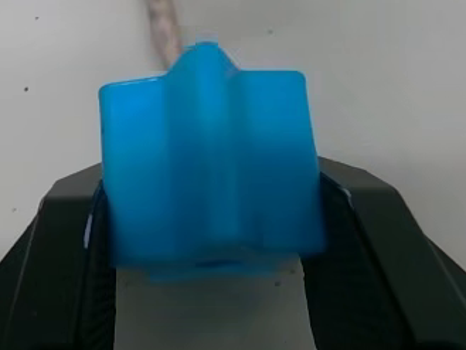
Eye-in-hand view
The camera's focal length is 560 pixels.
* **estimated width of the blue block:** 3 centimetres
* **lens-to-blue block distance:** 7 centimetres
